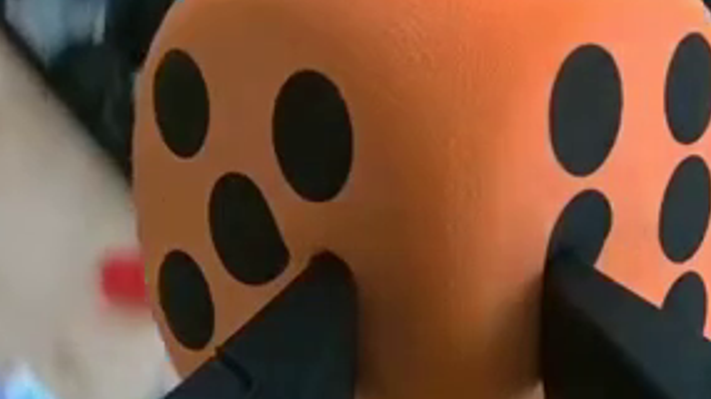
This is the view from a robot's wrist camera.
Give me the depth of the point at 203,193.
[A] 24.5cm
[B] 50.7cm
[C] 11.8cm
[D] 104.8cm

C

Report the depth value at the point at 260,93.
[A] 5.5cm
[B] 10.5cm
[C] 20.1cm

B

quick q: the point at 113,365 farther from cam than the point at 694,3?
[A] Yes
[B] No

A

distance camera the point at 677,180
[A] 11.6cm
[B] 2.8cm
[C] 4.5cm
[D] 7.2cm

A

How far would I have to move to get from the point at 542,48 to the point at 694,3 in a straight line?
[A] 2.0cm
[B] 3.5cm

B

